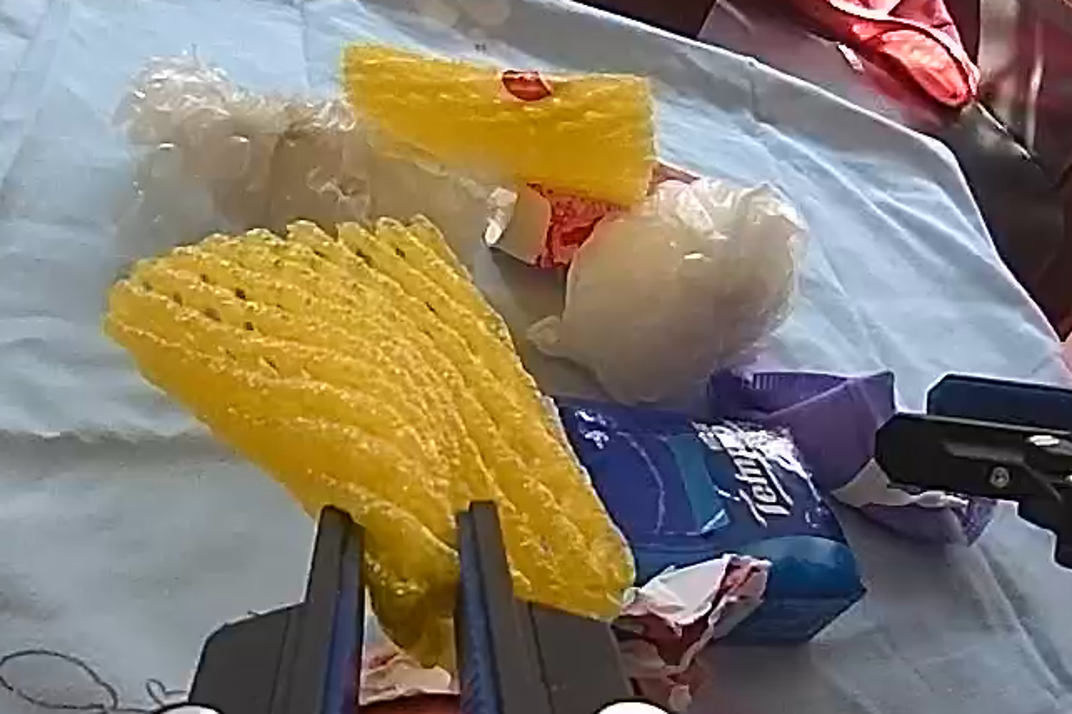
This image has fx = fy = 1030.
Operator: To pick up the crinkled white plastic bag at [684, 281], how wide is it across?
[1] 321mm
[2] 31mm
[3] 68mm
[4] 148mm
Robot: 3
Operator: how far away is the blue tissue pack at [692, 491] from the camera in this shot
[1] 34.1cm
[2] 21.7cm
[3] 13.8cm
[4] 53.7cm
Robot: 2
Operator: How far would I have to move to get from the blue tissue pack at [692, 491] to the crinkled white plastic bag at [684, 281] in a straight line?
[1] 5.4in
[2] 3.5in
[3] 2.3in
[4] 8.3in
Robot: 3
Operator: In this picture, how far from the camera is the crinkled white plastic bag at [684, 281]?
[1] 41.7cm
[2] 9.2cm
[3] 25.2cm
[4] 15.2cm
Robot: 3
